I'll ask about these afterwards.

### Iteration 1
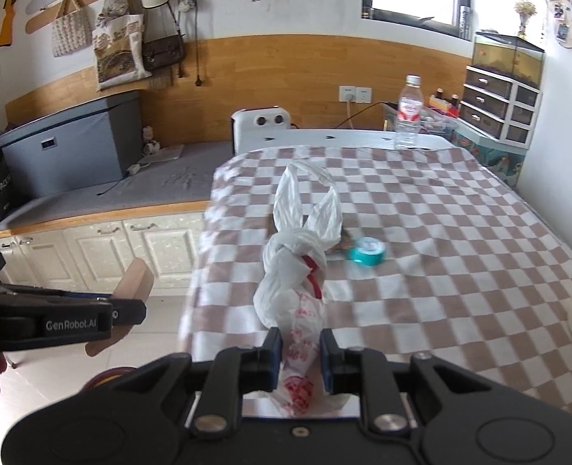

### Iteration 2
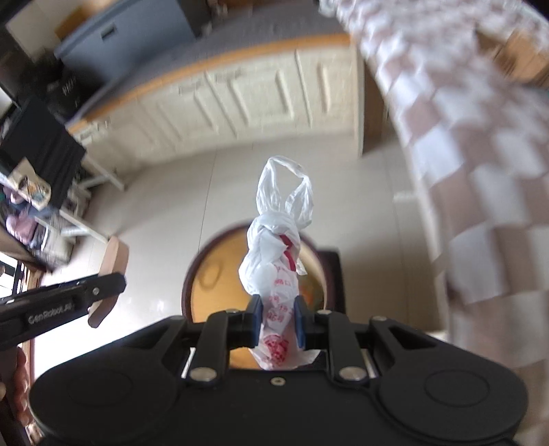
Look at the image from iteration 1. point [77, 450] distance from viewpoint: 3.7 centimetres
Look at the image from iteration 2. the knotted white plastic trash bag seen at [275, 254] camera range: 14.3 centimetres
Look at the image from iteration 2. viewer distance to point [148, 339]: 7.2 centimetres
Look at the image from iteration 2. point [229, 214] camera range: 103.9 centimetres
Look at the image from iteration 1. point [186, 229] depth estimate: 114.0 centimetres
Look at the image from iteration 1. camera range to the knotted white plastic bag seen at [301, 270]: 14.4 centimetres
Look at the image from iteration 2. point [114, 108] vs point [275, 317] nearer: point [275, 317]
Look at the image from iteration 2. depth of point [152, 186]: 122.7 centimetres
